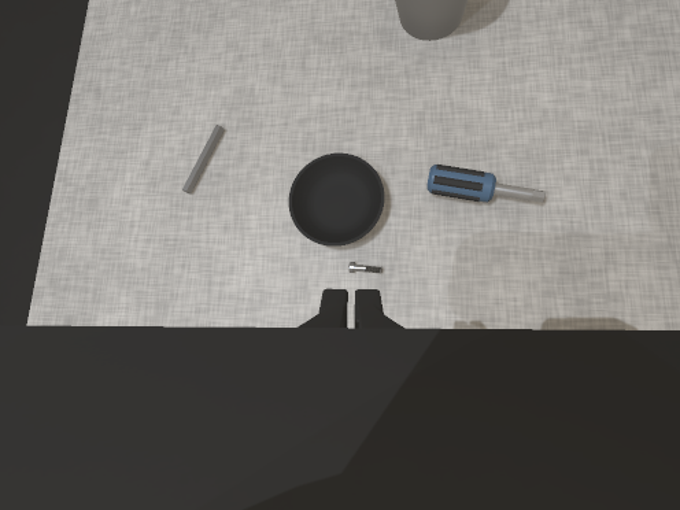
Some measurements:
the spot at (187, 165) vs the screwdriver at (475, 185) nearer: screwdriver at (475, 185)
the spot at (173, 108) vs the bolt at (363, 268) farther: spot at (173, 108)
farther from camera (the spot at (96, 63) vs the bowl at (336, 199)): spot at (96, 63)
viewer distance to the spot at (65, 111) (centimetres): 163.4
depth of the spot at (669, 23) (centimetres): 37.9
